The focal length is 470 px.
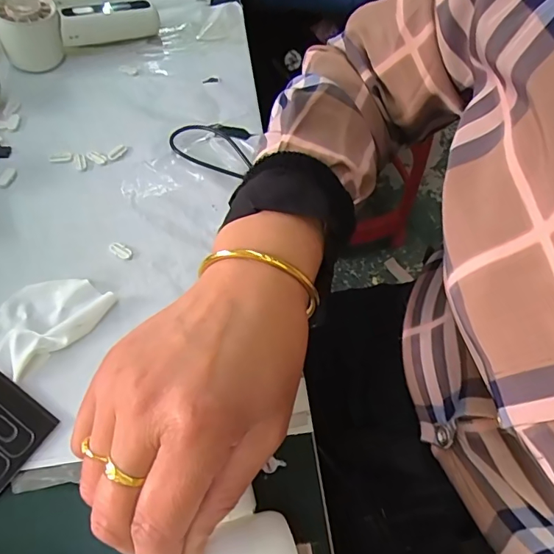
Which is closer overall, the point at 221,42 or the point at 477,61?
the point at 477,61

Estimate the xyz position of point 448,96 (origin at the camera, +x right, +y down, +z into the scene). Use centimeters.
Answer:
(10.2, -10.8, 28.6)

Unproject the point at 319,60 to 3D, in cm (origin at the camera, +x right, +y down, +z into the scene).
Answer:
(2.9, -14.7, 32.0)

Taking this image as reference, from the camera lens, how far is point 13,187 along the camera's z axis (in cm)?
38.8

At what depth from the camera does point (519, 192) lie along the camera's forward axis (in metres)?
0.206

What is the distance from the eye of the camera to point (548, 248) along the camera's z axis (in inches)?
7.60

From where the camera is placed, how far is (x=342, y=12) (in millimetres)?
733

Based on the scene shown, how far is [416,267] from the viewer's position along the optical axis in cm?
125.7

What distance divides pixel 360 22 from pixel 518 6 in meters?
0.133

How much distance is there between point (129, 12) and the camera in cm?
48.3

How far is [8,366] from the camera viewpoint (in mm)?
306

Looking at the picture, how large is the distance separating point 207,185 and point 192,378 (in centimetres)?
25.7

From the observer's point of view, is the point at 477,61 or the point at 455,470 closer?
the point at 477,61

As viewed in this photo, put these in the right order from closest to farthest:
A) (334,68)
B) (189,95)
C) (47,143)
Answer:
(334,68), (47,143), (189,95)

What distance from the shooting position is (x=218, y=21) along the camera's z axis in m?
0.535

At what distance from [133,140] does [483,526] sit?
1.316 ft

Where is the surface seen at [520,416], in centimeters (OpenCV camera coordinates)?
(10.0, 5.8, 20.0)

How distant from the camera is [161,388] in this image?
181 mm

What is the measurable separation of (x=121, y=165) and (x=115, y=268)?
0.357ft

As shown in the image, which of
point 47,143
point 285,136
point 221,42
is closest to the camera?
point 285,136

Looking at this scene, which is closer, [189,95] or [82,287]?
[82,287]

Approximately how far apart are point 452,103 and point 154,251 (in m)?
0.233
